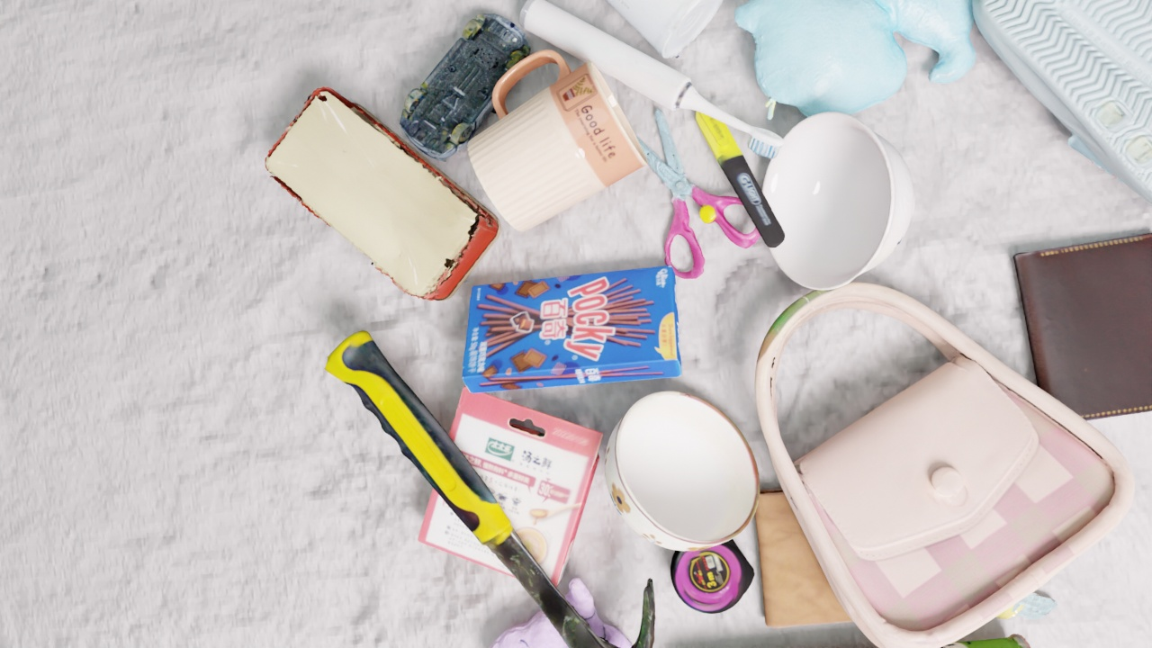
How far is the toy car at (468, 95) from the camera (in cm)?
63.6
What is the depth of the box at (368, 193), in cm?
62.7
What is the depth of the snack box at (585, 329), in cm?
60.9
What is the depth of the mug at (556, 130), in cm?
60.1
